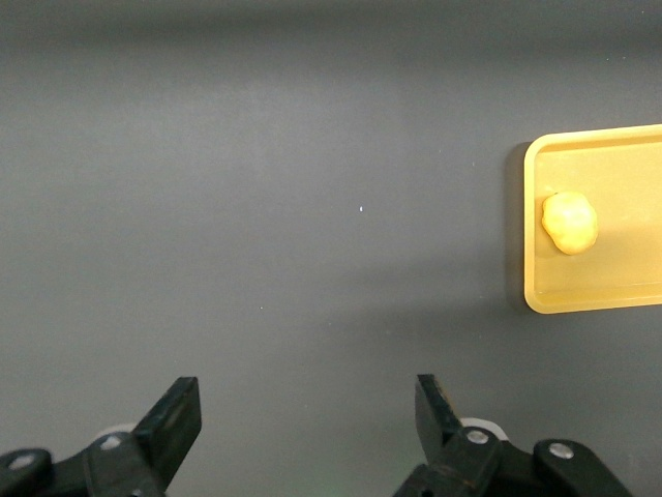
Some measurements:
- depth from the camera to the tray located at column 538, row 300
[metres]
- About 0.611 m.
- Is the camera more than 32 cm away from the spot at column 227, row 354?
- Yes.
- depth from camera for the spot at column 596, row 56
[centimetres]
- About 56.6 cm.
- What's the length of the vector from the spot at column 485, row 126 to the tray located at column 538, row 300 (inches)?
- About 10.8 in.
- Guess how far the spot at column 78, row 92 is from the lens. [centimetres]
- About 57.6 cm.
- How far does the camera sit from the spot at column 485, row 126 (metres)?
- About 0.584 m.
